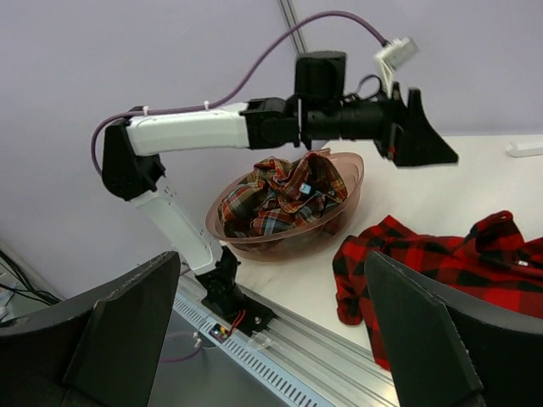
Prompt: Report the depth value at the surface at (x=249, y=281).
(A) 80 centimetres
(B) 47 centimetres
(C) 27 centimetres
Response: (A)

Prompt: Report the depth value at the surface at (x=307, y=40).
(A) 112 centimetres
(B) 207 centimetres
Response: (A)

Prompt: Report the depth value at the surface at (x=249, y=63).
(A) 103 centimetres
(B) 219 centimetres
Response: (A)

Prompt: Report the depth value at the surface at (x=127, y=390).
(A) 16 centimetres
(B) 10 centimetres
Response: (B)

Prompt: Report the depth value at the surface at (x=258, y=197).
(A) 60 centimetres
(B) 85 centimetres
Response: (B)

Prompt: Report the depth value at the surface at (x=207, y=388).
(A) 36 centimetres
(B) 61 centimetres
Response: (B)

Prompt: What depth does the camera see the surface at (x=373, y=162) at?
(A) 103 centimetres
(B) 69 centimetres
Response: (A)

